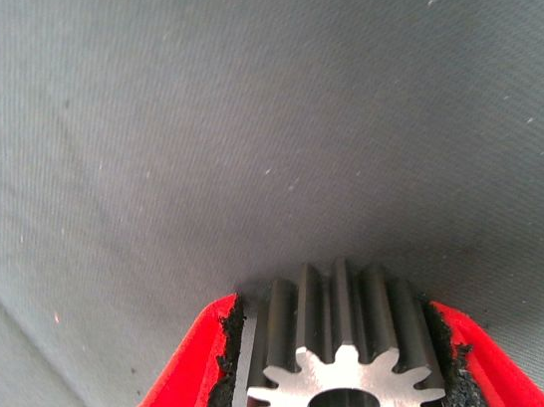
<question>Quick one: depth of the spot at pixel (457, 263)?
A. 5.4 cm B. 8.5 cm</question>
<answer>B</answer>
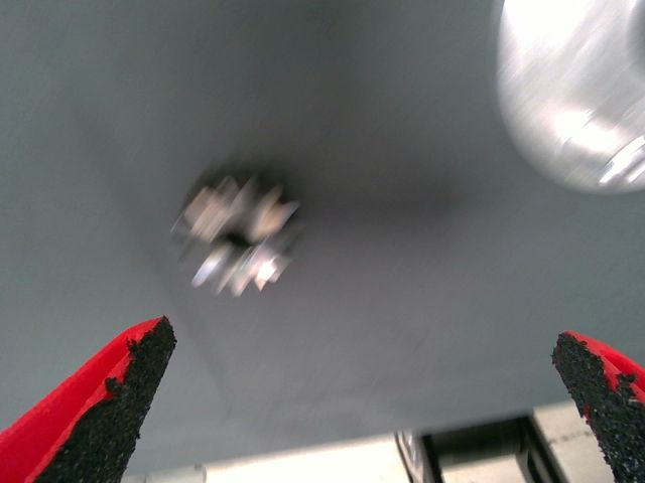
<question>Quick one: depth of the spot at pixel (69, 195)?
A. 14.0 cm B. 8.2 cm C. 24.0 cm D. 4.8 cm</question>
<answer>A</answer>
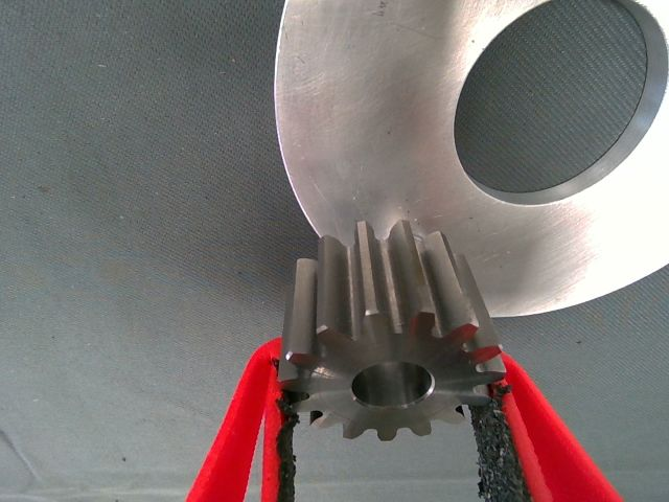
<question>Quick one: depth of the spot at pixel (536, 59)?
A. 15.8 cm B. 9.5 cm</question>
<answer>B</answer>
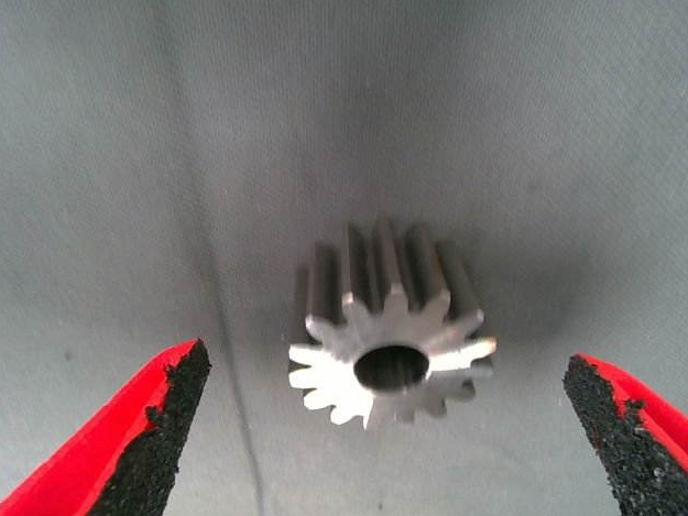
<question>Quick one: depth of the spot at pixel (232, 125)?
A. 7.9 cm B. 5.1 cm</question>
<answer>A</answer>
